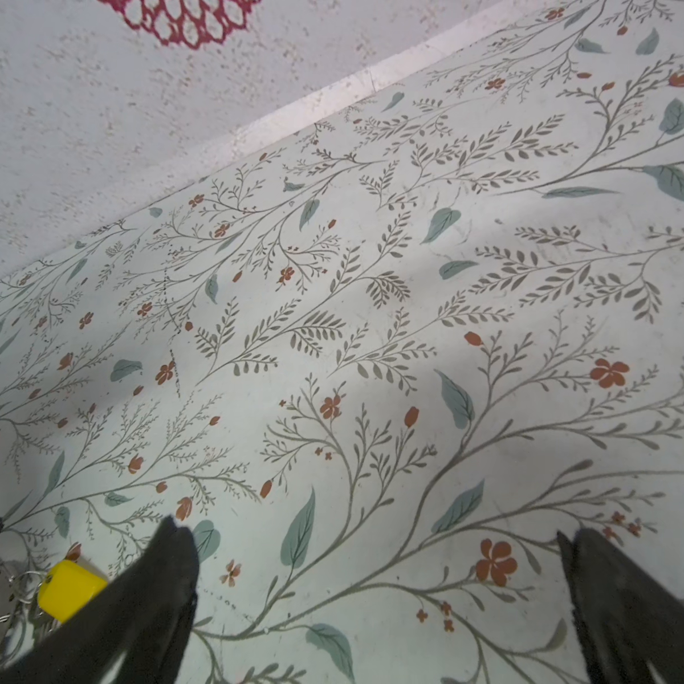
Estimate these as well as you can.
Fingertips to the yellow key tag near (73,585), what's the distance?
(a) 49.0 cm
(b) 32.7 cm
(c) 14.6 cm
(d) 21.8 cm
Answer: (d) 21.8 cm
